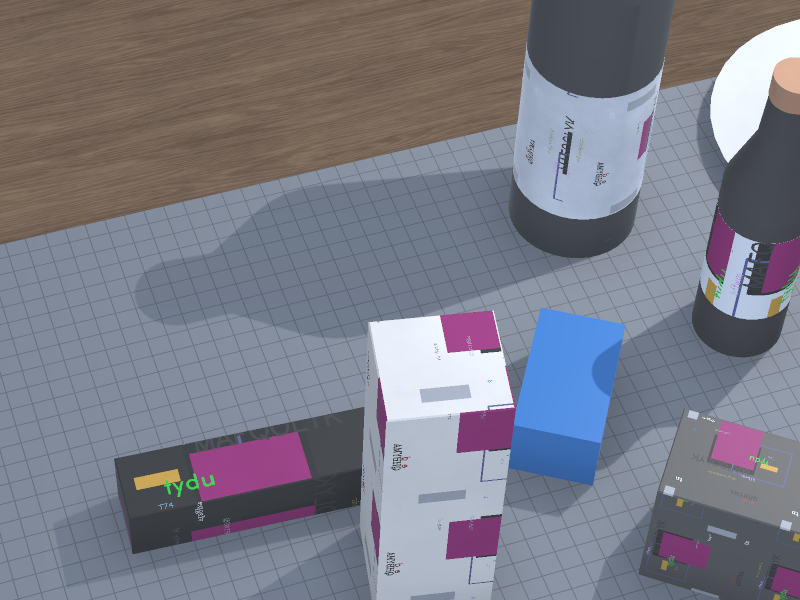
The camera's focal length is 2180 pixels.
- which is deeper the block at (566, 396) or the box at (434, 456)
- The block
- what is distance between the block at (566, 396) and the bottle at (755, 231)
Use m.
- 0.15 m
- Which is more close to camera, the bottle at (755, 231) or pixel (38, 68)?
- The bottle at (755, 231)
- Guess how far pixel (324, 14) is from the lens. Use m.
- 2.83 m
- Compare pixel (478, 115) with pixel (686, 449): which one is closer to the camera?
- Pixel (686, 449)
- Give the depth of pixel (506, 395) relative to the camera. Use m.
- 1.15 m
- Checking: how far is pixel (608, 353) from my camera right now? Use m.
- 1.37 m
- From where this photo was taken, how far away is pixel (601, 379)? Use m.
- 1.36 m
